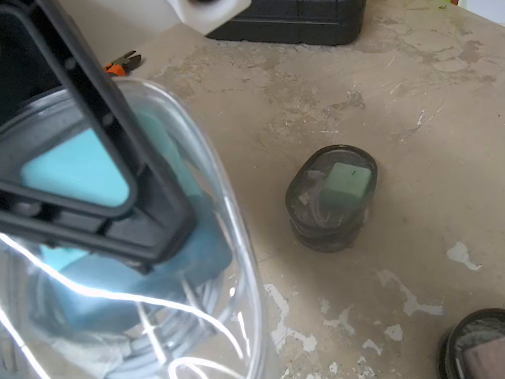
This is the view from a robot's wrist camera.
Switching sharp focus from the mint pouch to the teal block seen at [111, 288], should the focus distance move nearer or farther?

nearer

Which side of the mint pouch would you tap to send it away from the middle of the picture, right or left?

left

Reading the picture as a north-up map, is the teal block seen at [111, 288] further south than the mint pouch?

yes

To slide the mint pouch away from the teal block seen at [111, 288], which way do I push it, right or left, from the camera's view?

right

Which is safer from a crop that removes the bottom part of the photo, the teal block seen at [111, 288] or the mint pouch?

the mint pouch

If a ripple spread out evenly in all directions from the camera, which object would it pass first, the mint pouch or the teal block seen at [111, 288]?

the teal block

